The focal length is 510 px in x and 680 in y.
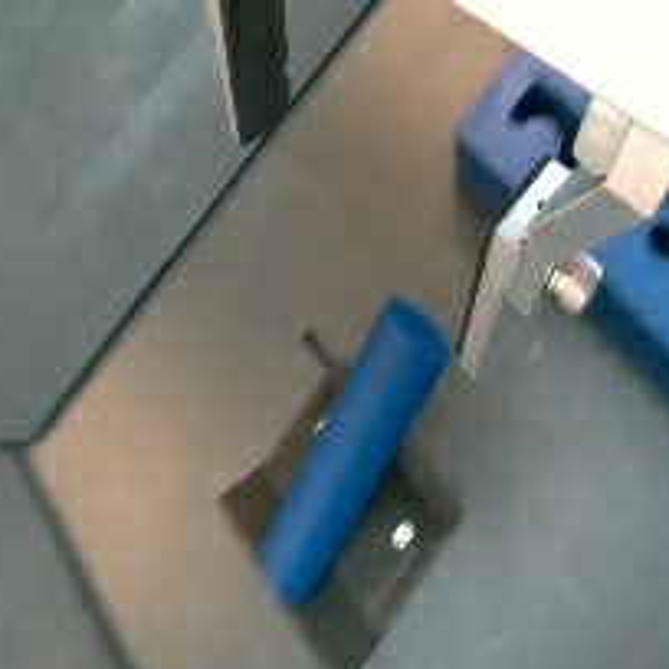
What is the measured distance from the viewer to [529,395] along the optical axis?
13.59 inches

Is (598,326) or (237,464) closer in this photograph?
(598,326)

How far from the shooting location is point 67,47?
370 millimetres

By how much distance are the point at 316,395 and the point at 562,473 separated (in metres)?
0.169

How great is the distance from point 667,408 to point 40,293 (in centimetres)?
45.4

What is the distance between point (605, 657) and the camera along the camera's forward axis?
30.6 cm

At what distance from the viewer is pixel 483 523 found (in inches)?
13.25

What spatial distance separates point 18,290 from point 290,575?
0.274 m

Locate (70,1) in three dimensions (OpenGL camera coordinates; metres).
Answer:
(-0.192, 0.182, -0.365)

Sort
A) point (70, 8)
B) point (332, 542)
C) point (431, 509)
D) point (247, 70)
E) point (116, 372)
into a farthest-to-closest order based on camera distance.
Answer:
point (116, 372) > point (70, 8) > point (431, 509) > point (332, 542) > point (247, 70)

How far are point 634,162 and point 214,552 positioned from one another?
0.350 metres

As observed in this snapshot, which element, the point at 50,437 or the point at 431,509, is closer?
the point at 431,509

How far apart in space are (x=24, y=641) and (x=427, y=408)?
0.998 feet

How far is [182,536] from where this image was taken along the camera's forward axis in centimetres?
38.2

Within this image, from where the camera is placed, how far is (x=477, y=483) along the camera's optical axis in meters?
0.342

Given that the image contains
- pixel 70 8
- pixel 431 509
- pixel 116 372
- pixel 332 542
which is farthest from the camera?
pixel 116 372

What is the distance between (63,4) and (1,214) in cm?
12.6

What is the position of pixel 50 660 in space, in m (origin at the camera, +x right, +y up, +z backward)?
(-0.195, -0.168, -0.354)

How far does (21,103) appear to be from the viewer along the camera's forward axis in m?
0.370

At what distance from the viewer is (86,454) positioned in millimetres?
414

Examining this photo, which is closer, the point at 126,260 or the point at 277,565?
the point at 277,565

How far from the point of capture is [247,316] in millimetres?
405

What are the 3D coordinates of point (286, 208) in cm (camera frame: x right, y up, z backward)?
(-3.9, 7.7, -41.5)
